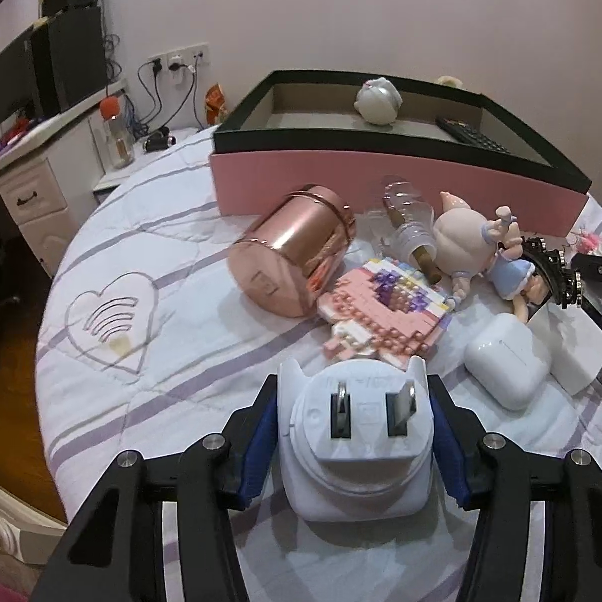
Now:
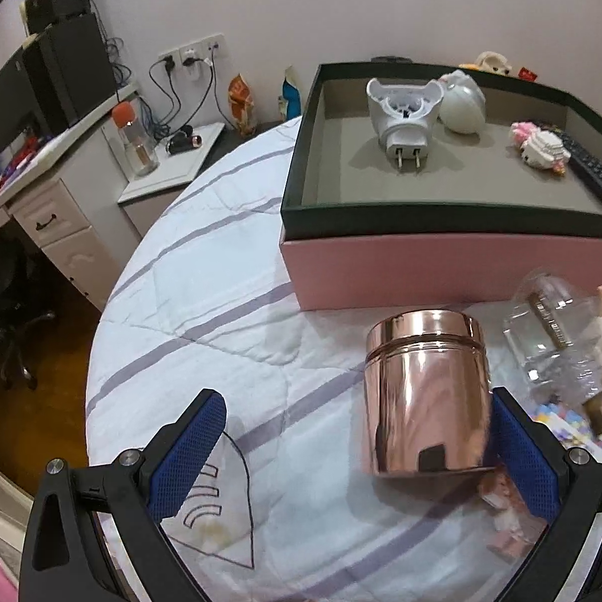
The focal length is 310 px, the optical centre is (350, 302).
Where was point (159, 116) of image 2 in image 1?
[141, 115]
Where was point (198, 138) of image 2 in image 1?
[173, 139]
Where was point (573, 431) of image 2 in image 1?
[405, 275]
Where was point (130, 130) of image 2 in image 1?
[113, 123]
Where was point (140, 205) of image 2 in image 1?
hidden
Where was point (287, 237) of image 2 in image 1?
[215, 152]
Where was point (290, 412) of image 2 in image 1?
[195, 265]
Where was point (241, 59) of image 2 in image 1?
[220, 70]
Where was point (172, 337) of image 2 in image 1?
[129, 230]
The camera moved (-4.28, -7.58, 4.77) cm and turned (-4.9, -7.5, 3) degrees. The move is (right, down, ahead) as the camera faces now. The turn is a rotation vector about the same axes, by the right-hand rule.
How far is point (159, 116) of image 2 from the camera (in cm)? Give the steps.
Match in image 1: (141, 115)
Lens distortion: too large to triangulate
Depth ≈ 84.0 cm
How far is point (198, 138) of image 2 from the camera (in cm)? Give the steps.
Match in image 1: (173, 139)
Lens distortion: too large to triangulate
Depth ≈ 80.6 cm
